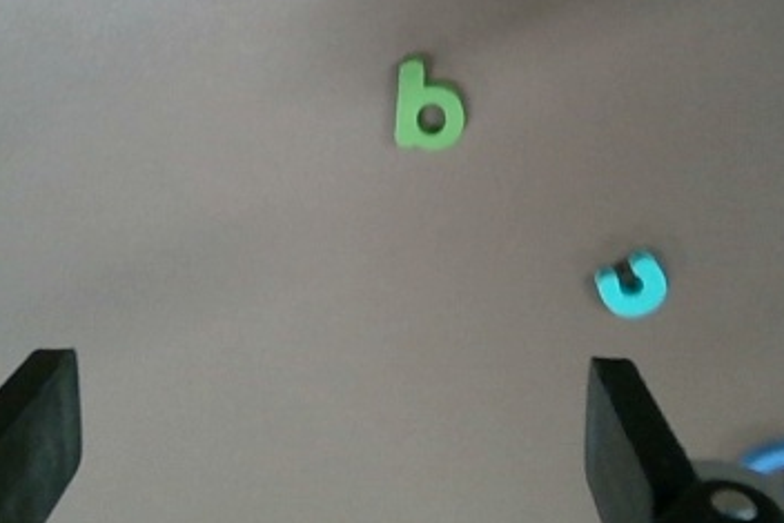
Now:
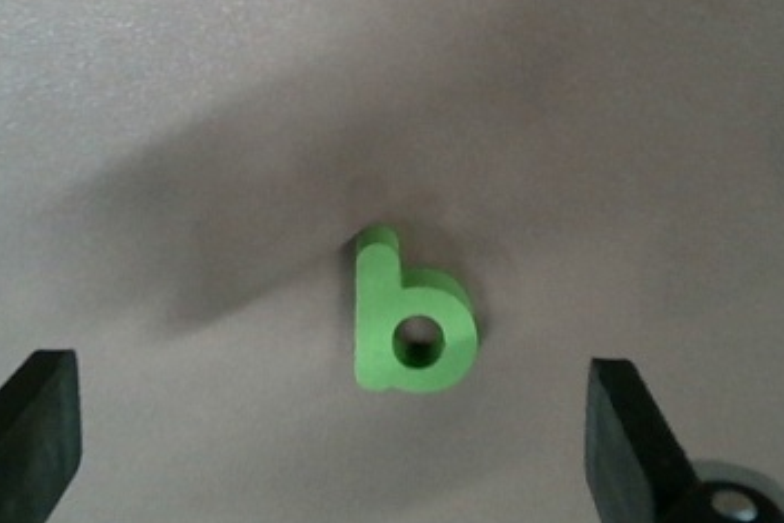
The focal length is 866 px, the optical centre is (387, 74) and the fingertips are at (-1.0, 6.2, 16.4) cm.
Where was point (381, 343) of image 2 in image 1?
[410, 119]
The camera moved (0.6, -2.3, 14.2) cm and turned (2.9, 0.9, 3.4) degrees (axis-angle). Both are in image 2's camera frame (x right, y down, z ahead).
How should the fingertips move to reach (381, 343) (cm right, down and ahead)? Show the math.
Match in image 1: (410, 119)
Lens distortion: small
With the camera's turn undone = (410, 119) rotated by (-2.9, -0.9, -3.4) degrees = (400, 162)
Shift in y = 162 - 343 = -181 px
Pixels from centre = 162 - 74 = 88 px
Depth = (focal length × move down - pixels from centre × move ahead) / shift = (866 × (-2.3) - 88 × 14.2) / (-181) = (-1991.8 - 1249.6) / (-181) = -3241.4 / (-181) = 17.9 cm
Right of the camera = (x - centre x) × depth / focal length = (381 - 387) × 17.9 / 866 = -0.1 cm
Down from the camera = (y - centre y) × depth / focal length = (343 - 74) × 17.9 / 866 = 5.6 cm
Offset = (right, down, depth) - fingertips = (-0.1, 5.6, 17.9) - (-1.0, 6.2, 16.4) = (0.9, -0.6, 1.5) cm
Between the fingers? no
